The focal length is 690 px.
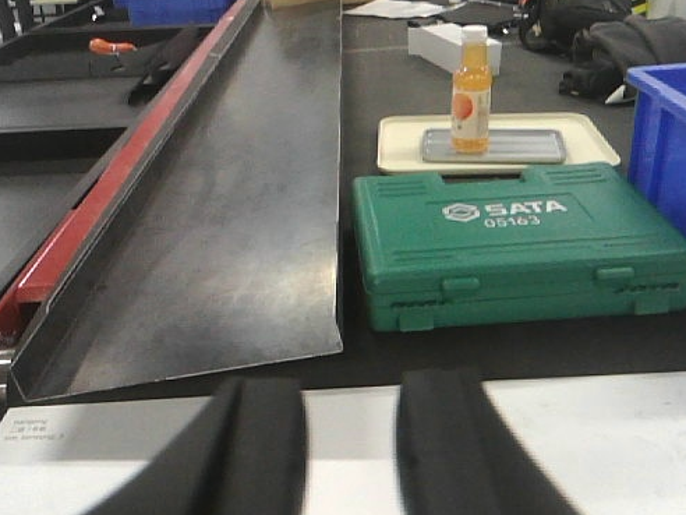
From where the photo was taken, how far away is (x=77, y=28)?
2574 millimetres

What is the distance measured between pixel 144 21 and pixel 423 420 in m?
3.026

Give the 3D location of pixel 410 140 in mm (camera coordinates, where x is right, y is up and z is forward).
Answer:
(119, 205, 1197)

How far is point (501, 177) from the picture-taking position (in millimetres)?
1067

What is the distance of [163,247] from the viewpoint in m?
0.869

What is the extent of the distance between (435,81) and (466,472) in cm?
153.3

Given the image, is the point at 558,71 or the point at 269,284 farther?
the point at 558,71

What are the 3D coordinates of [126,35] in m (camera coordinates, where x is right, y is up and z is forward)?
(-0.795, 0.816, 2.540)

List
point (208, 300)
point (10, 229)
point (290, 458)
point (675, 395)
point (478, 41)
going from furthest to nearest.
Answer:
point (10, 229)
point (478, 41)
point (208, 300)
point (675, 395)
point (290, 458)

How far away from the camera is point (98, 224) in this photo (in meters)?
0.901

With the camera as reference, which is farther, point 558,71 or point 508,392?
point 558,71

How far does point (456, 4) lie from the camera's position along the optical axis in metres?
2.374

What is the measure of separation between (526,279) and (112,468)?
1.409ft

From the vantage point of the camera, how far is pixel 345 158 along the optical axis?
45.51 inches

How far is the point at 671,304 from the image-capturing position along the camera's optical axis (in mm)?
709

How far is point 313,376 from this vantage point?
70.7 cm

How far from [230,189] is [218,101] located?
1.669 ft

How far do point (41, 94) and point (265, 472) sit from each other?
2.190 metres

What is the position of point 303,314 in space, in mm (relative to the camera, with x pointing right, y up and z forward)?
(-38, -56, 675)

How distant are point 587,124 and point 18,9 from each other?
7.447 feet

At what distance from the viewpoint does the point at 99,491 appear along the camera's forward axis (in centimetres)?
60.5

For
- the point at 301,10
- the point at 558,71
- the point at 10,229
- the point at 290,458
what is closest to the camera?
the point at 290,458

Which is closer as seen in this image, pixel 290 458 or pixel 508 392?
pixel 290 458
